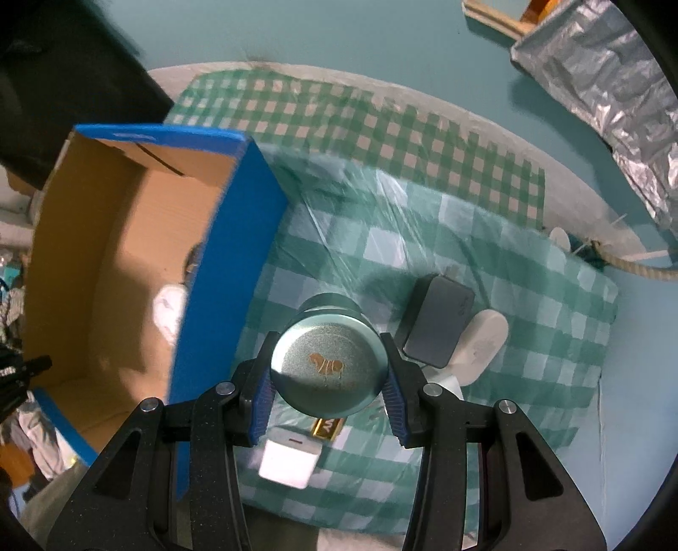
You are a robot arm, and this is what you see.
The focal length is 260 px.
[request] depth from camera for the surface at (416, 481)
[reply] 0.202m
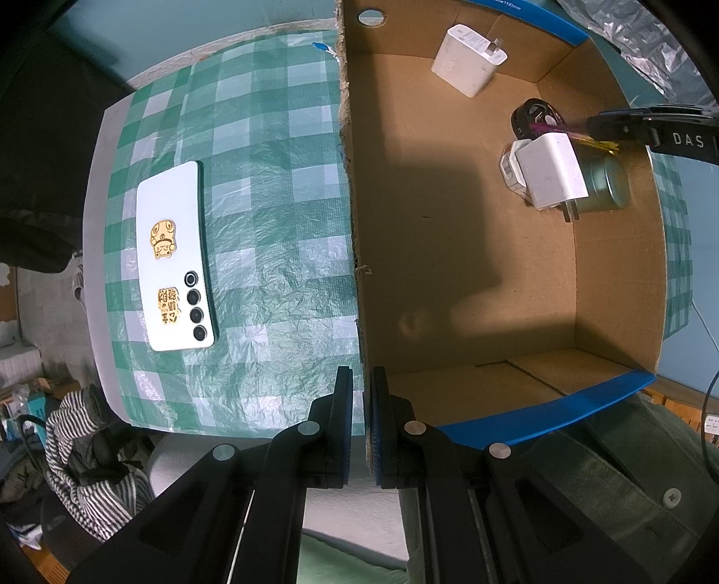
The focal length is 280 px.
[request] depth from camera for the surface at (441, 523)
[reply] 0.044m
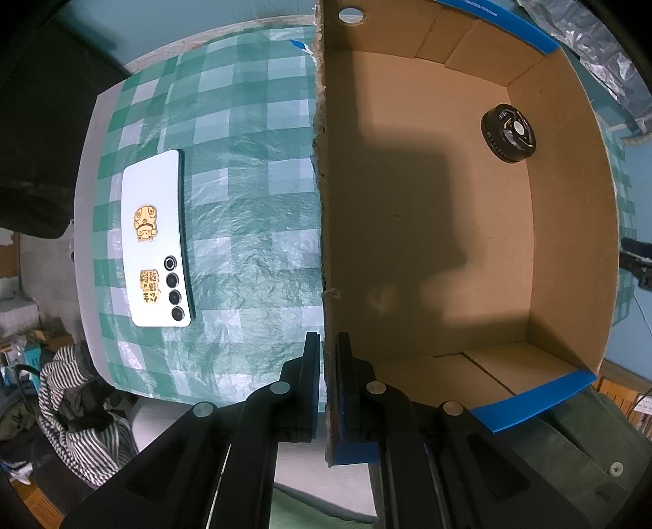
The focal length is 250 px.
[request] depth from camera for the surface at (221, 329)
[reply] 0.201m
